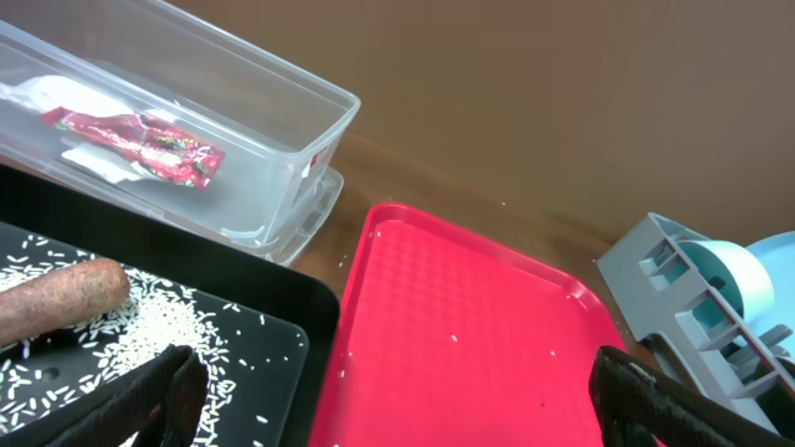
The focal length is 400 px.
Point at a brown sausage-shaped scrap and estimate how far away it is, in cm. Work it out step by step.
Position in the image: (72, 293)
Endpoints: (52, 272), (68, 325)
Apparent span = √((68 − 52)² + (325 − 272)²) = 55 px
True span ≈ 2.9 cm
Depth = focal length × true span / apparent span = 400 × 2.9 / 55 = 21.1 cm
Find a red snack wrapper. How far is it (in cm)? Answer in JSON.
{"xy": [175, 155], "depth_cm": 29.3}
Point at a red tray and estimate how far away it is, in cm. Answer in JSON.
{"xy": [473, 333], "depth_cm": 36.2}
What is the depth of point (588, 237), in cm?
66.1
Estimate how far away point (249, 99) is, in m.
0.432
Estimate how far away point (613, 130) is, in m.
0.582
